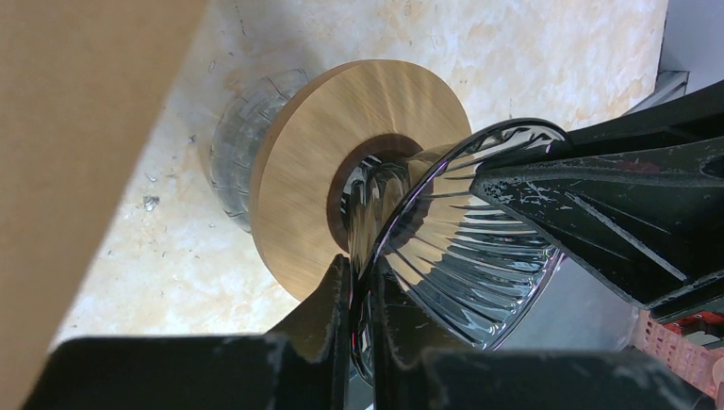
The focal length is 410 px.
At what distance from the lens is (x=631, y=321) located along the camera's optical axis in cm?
80.9

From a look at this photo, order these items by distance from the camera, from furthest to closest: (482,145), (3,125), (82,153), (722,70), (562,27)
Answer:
1. (722,70)
2. (562,27)
3. (82,153)
4. (3,125)
5. (482,145)

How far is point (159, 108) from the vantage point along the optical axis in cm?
22.1

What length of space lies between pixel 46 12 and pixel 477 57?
288 mm

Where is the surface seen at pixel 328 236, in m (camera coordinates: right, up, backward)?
(-0.014, -0.013, -0.175)

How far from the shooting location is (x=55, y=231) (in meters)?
0.212

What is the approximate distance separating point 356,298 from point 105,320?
7.66 inches

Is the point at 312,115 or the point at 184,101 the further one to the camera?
the point at 184,101

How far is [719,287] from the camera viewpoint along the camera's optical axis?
0.127 meters

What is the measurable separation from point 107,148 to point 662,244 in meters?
0.252

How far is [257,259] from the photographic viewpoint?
0.286 m

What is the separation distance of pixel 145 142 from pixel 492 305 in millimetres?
199

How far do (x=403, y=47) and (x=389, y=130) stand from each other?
145 millimetres

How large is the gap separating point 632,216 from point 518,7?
271 millimetres

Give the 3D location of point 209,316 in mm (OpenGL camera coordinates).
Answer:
(-106, -77, -280)

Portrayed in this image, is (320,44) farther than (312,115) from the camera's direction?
Yes

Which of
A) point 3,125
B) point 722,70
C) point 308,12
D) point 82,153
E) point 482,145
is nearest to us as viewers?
point 482,145

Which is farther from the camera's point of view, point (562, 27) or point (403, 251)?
point (562, 27)

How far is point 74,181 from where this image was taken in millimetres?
209

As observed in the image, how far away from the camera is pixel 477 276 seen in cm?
18.7

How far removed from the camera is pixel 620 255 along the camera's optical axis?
0.505ft

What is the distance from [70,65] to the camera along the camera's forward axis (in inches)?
7.55

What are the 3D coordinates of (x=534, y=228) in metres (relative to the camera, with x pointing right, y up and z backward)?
(0.069, -0.010, -0.164)
